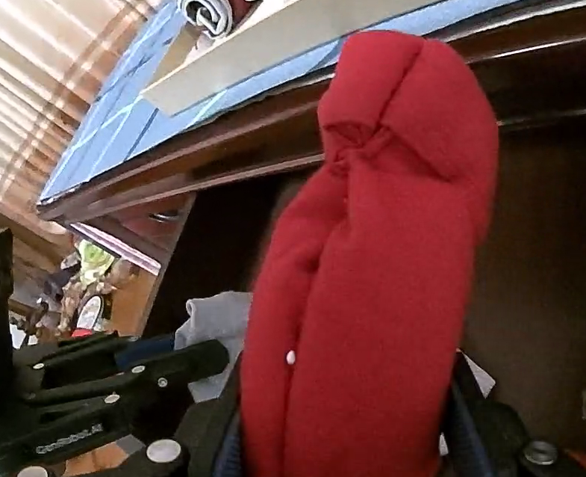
Prompt: Depth of the point at (242, 448) from the viewer?
Response: ~3.7 inches.

Prompt: From where this photo was taken, how far away is the point at (26, 199)?
Response: ~86.4 inches.

Prompt: depth from camera for the point at (501, 419)
Response: ~3.3 inches.

Prompt: Which sits further from the lens, the point at (115, 247) or the point at (269, 161)?
Response: The point at (115, 247).

Prompt: Depth comparison between the point at (61, 89) and the point at (538, 134): which is farther?
Response: The point at (61, 89).

